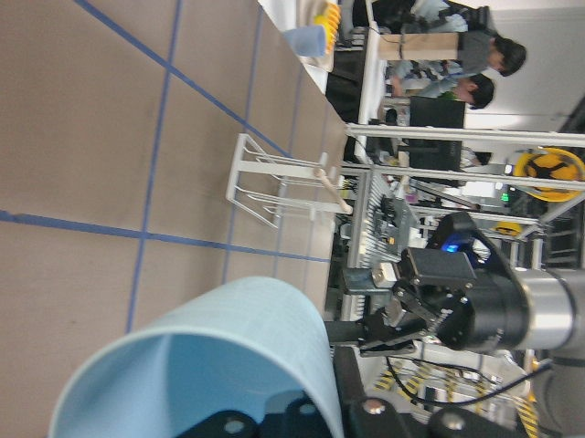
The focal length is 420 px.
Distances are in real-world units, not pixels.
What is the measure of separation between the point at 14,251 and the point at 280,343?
0.404m

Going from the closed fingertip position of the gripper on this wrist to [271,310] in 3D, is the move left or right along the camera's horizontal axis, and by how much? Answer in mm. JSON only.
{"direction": "left", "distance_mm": 20}

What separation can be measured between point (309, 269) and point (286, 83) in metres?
0.566

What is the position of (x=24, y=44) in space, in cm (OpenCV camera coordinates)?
(-25.7, -16.8, 40.0)

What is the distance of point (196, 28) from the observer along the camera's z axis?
64.2cm

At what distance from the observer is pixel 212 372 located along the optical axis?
0.182 meters

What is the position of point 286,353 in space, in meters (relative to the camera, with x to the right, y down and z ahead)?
(-0.002, 0.036, 0.113)

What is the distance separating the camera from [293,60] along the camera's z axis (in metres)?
0.997

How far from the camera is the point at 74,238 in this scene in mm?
481

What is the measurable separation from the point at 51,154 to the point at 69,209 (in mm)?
63

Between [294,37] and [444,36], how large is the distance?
4.319 ft

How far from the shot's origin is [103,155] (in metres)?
0.506

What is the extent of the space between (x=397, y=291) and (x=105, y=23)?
0.438 metres

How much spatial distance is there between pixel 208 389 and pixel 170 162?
491 mm

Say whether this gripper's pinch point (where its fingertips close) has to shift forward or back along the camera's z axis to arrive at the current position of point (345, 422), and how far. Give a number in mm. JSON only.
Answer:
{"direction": "back", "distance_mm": 47}

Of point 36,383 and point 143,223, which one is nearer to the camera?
point 36,383

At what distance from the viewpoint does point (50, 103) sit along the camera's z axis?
0.434 meters

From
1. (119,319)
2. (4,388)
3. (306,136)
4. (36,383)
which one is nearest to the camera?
(4,388)

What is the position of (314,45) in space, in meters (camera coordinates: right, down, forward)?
(0.052, -0.464, 1.119)

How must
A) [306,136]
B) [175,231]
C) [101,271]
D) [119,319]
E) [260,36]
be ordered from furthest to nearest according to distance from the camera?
[306,136] > [260,36] > [175,231] > [119,319] > [101,271]

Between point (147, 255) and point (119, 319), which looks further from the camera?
point (147, 255)

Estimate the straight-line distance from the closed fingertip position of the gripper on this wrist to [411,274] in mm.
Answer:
189

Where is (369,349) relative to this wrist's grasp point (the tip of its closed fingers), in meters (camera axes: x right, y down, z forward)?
(0.064, 0.075, 0.277)

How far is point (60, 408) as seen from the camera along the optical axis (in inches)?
4.67

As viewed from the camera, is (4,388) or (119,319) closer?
(4,388)

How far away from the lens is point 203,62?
670 millimetres

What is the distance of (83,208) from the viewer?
1.601 ft
